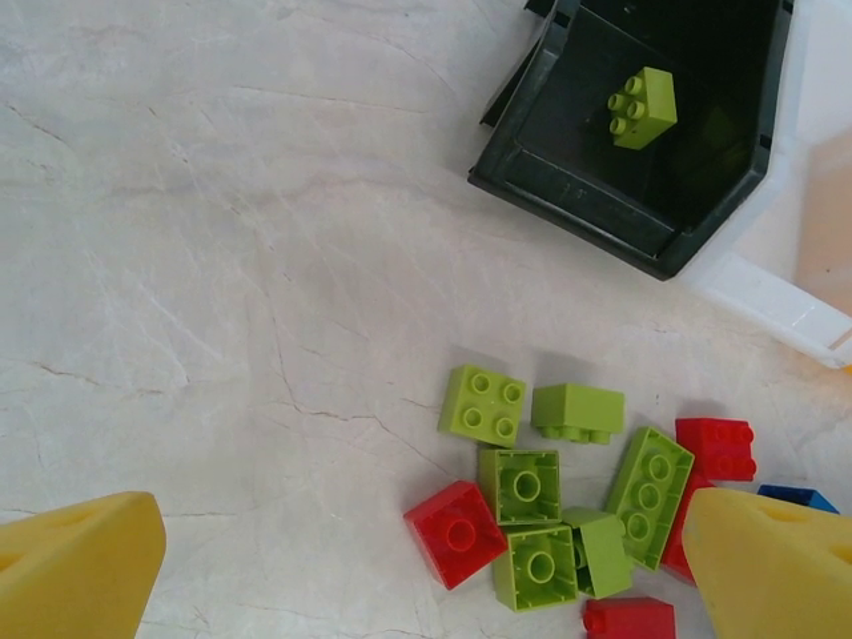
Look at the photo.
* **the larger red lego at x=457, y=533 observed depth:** 22.1 centimetres
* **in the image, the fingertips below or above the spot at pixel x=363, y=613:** Above
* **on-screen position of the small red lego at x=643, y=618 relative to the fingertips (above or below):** Below
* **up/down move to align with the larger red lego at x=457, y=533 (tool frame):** 10.5 centimetres down
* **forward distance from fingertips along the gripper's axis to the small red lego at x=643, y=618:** 8.8 centimetres
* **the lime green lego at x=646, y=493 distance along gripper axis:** 13.1 centimetres
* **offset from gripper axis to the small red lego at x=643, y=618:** 10.5 centimetres right, 15.9 centimetres down
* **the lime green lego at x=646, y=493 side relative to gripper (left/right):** Right
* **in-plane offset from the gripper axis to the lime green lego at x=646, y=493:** 11.6 centimetres right, 12.3 centimetres down
